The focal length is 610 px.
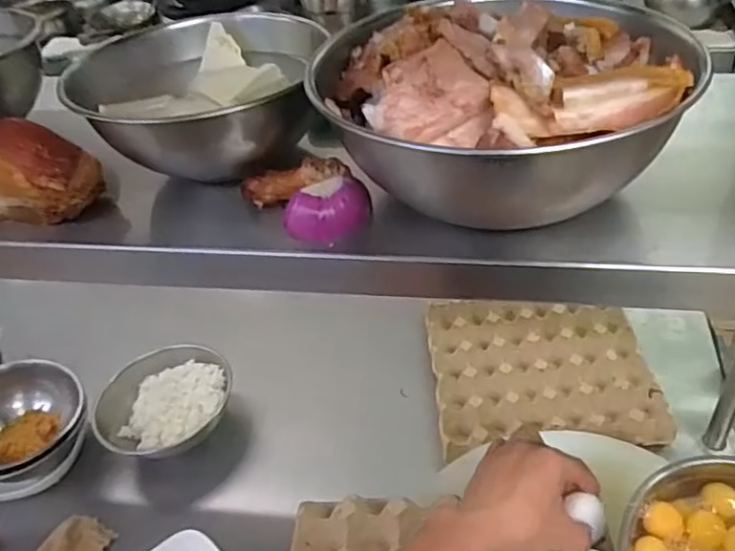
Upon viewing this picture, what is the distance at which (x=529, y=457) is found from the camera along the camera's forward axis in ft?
1.634

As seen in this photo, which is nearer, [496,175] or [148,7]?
[496,175]

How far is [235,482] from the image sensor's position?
83.8 cm

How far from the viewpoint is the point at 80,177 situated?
16.10 inches

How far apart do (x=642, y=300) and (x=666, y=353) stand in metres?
0.110

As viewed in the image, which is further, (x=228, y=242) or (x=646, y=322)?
(x=646, y=322)

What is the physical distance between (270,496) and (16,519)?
30.8 cm

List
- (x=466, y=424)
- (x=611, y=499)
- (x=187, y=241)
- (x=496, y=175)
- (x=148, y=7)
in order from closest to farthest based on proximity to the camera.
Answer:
(x=496, y=175) → (x=187, y=241) → (x=611, y=499) → (x=466, y=424) → (x=148, y=7)

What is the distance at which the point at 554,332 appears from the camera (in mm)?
877

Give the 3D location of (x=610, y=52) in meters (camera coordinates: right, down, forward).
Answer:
(0.147, -0.135, 0.353)

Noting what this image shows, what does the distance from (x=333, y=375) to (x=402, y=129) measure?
0.659 meters

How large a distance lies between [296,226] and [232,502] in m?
0.577

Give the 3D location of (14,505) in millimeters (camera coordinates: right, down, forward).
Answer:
(-438, 289, 828)

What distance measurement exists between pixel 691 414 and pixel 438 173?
629 millimetres

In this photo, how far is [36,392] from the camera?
878 mm

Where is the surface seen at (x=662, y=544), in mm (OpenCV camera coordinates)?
(232, 212, 460)

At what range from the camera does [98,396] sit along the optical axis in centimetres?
86.6

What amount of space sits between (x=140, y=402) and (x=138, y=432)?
40 mm

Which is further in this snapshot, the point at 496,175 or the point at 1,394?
the point at 1,394

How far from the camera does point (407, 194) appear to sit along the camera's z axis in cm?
34.5

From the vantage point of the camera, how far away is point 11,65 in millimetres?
482

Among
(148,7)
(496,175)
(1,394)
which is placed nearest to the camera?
(496,175)

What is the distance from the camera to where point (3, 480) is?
0.809 m
